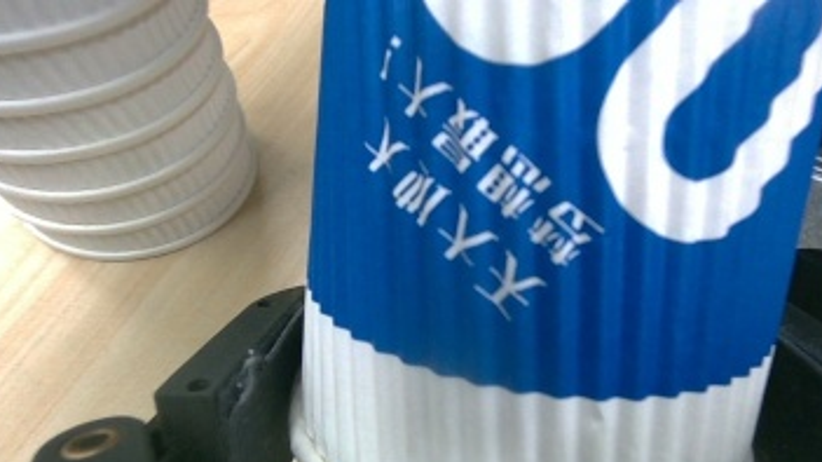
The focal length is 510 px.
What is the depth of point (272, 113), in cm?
20.7
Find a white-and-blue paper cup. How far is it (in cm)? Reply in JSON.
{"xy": [567, 144], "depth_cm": 4.7}
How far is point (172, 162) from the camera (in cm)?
14.7
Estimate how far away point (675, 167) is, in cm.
4.8
